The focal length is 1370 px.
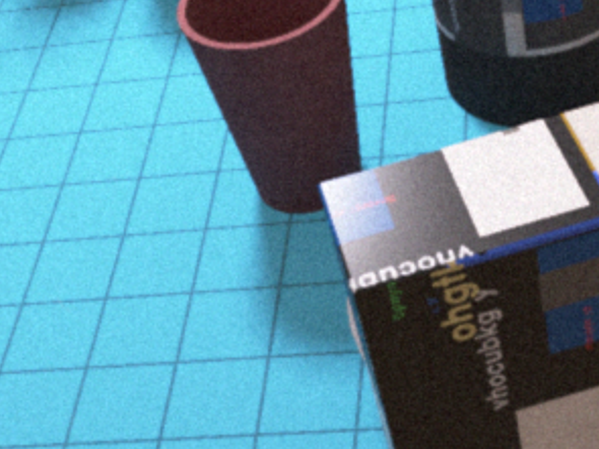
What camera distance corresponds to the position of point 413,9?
0.676 metres

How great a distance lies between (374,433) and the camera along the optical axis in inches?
19.35

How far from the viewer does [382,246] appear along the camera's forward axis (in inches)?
12.34

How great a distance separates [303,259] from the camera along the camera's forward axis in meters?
0.564
